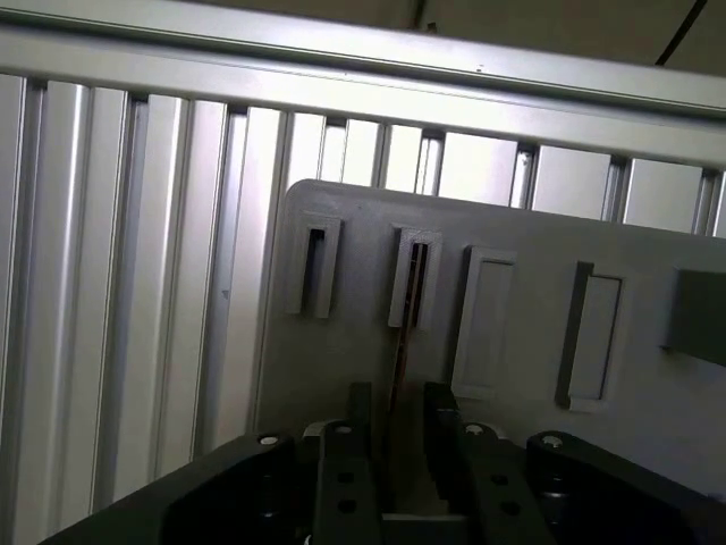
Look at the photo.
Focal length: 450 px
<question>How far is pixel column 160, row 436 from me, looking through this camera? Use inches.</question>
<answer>7.4in</answer>
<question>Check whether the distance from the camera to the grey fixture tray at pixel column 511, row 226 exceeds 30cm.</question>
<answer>No</answer>
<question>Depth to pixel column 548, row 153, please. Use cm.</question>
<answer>18.3cm</answer>
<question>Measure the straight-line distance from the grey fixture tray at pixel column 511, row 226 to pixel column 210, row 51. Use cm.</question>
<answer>14.0cm</answer>
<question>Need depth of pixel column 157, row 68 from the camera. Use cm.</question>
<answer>17.7cm</answer>
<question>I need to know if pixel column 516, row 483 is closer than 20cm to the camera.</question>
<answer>Yes</answer>
